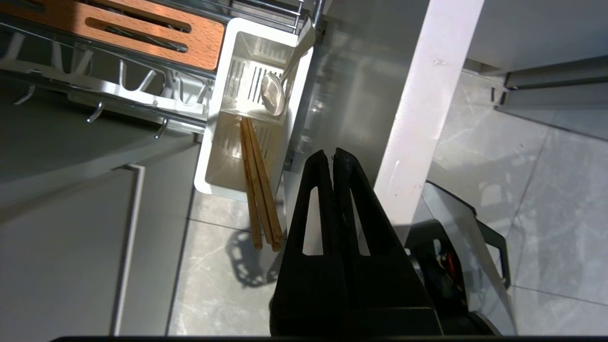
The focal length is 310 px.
the surface at x=573, y=69 to the surface at x=539, y=184 straight line	0.445m
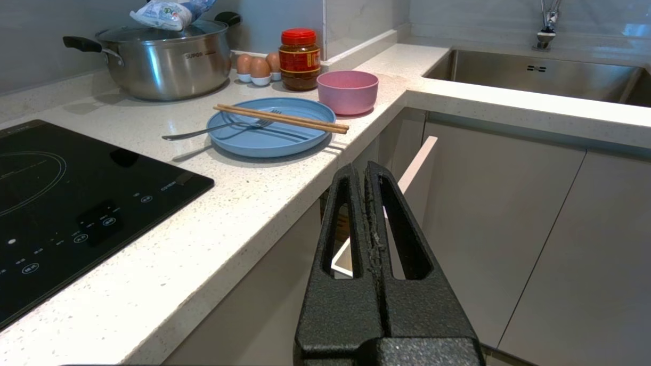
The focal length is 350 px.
the surface at x=284, y=19 to the surface at x=164, y=258 straight line	0.620m
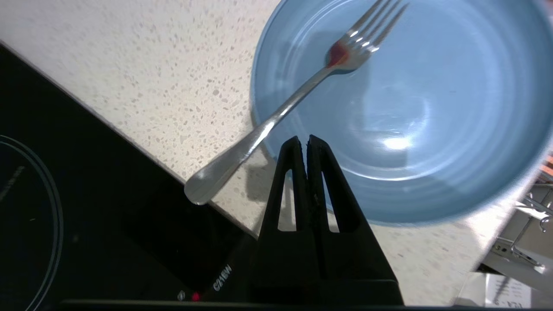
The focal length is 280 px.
the surface at x=395, y=75 to the surface at x=460, y=116 straight line	0.053m
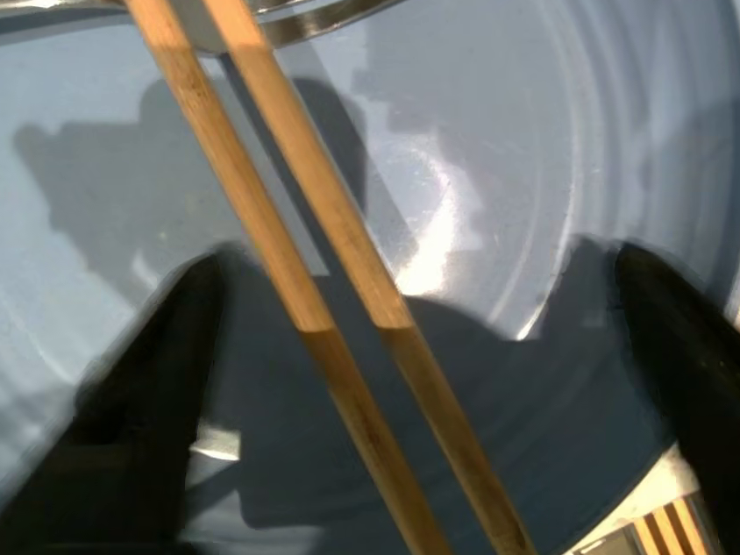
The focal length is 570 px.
the surface at x=493, y=32 to the surface at x=273, y=208 straight line	0.080m
